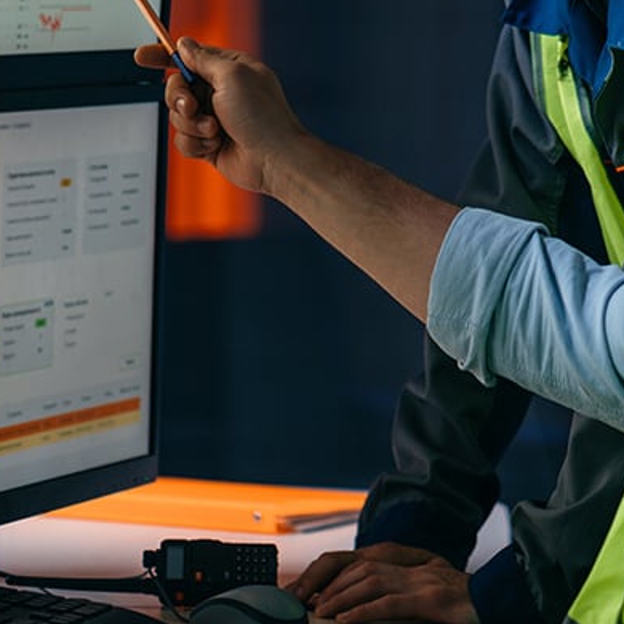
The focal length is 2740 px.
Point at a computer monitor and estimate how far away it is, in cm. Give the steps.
Position in the image: (36, 303)
Endpoints: (7, 520), (58, 92)
Span in pixels = sqrt((58 - 7)**2 + (520 - 92)**2) = 431 px
True span ~ 33.8 cm
Depth = focal length * true span / span in pixels = 2740 * 33.8 / 431 = 214.9 cm
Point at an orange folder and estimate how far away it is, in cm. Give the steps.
Position in the image: (224, 506)
Endpoints: (52, 512), (359, 506)
Span in pixels = sqrt((359 - 52)**2 + (512 - 506)**2) = 307 px
True span ~ 27.2 cm
Depth = focal length * true span / span in pixels = 2740 * 27.2 / 307 = 242.8 cm
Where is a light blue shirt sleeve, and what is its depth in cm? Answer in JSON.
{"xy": [568, 319], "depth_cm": 202.4}
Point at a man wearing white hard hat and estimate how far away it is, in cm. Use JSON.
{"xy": [576, 37], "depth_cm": 234.5}
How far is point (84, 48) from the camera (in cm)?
218.1
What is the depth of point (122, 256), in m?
2.219
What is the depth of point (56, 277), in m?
2.166
